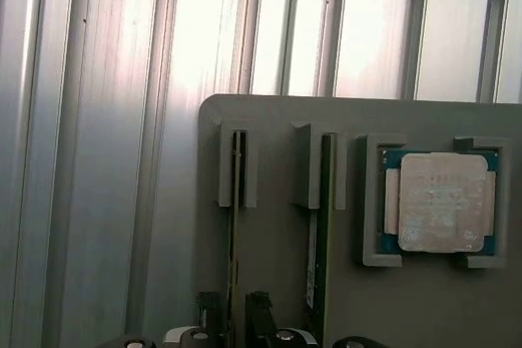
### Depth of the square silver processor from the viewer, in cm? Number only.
17.0

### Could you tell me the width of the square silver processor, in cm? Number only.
4.2

